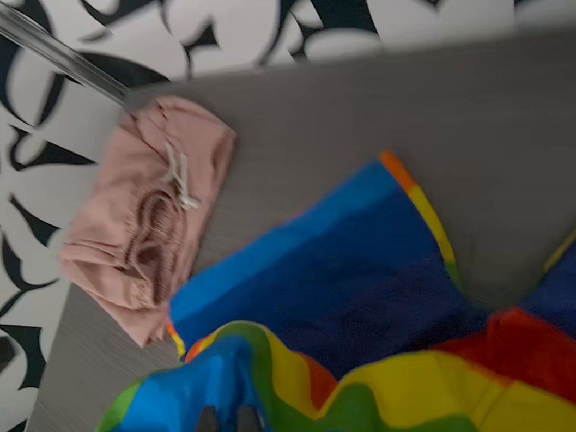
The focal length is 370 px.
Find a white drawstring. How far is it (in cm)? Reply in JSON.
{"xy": [176, 176], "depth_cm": 52.6}
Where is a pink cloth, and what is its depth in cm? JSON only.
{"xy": [132, 244], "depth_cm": 52.4}
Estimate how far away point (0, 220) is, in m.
0.65
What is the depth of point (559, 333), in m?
0.24
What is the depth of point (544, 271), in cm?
27.2
